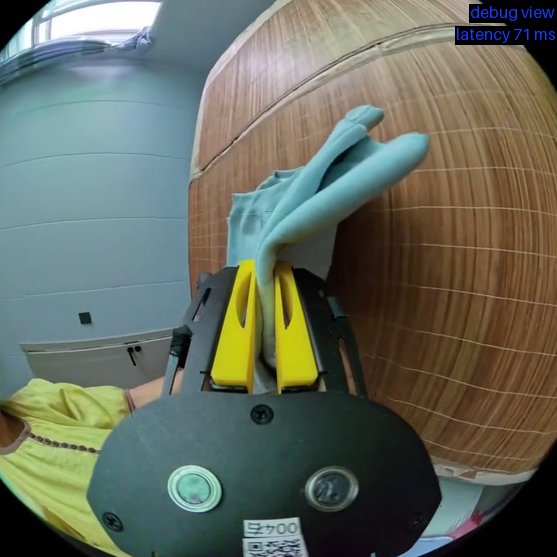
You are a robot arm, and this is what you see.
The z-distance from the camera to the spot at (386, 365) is 11.0 inches.
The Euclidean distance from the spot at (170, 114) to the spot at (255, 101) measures 60.0 inches.
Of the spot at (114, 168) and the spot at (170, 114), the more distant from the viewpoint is the spot at (170, 114).
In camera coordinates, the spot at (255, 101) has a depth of 17.9 inches.
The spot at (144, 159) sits 45.6 inches from the camera.
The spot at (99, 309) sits 43.1 inches from the camera.
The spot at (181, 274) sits 60.6 inches from the camera.
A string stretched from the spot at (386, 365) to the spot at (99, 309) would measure 71.1 inches.
